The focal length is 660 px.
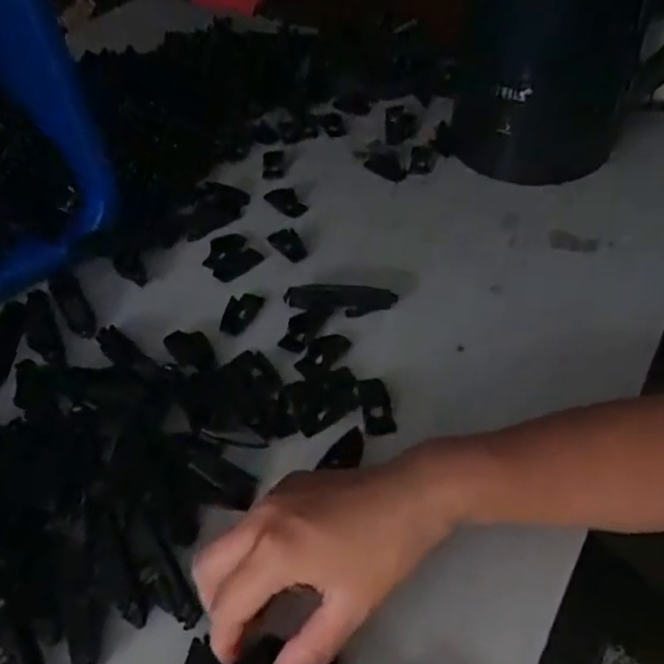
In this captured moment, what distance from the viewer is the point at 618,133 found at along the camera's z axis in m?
0.632

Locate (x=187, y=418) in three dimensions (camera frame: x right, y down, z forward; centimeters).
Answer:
(-9.3, 5.5, 43.0)

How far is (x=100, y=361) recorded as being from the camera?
1.547 feet

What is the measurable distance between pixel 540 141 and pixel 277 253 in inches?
10.85

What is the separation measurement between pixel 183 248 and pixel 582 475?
1.182 ft

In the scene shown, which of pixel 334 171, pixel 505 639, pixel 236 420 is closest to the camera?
pixel 505 639

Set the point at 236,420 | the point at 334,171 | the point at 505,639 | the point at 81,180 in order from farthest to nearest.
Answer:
the point at 334,171, the point at 81,180, the point at 236,420, the point at 505,639

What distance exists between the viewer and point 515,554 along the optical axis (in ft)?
1.173

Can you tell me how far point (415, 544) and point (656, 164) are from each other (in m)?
0.478

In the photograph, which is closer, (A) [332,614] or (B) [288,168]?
(A) [332,614]

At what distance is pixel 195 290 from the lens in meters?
0.523

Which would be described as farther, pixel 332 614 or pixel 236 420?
pixel 236 420

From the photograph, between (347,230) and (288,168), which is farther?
(288,168)

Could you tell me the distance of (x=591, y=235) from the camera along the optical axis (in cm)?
55.1

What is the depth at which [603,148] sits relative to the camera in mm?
625

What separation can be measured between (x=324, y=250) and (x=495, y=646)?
1.025ft

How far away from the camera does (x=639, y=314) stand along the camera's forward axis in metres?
0.515

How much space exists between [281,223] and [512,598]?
34.4cm

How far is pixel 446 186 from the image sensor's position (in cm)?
59.6

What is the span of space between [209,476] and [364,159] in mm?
348

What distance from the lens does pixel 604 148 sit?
0.625 m

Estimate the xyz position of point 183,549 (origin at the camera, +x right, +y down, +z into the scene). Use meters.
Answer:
(-0.082, 0.119, 0.373)

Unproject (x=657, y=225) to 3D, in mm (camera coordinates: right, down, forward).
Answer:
(275, -90, 554)
